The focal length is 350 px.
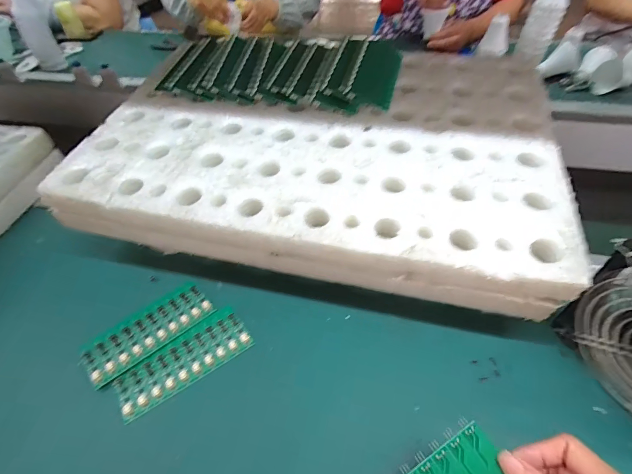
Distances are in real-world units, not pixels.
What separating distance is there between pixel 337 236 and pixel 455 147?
7.23 inches

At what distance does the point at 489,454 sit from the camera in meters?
0.250

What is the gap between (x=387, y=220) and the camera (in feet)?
1.126

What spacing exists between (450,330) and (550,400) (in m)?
0.107

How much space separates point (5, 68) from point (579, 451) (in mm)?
1278

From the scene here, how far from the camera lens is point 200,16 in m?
1.064

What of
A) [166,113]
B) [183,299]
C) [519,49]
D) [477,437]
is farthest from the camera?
[519,49]

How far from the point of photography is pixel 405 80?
48.1cm

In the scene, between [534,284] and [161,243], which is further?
[161,243]

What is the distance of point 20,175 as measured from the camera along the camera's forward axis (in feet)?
1.795

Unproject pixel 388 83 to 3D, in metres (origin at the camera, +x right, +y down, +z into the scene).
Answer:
(0.099, -0.211, 0.474)

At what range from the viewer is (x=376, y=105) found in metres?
0.448

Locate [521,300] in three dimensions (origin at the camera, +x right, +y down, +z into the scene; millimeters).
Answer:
(191, 59, 321)

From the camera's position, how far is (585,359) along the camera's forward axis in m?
0.346

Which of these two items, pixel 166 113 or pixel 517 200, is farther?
pixel 166 113

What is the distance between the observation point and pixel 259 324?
389 millimetres

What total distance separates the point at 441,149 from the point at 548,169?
111mm

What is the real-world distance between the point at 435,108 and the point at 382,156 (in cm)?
11.7

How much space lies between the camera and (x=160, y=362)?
0.370 meters

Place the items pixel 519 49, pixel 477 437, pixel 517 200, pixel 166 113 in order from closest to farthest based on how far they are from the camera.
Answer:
pixel 477 437 → pixel 517 200 → pixel 166 113 → pixel 519 49

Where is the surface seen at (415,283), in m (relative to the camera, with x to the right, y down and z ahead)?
(0.098, 0.046, 0.340)

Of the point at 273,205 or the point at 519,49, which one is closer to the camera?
the point at 273,205

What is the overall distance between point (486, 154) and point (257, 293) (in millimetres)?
306
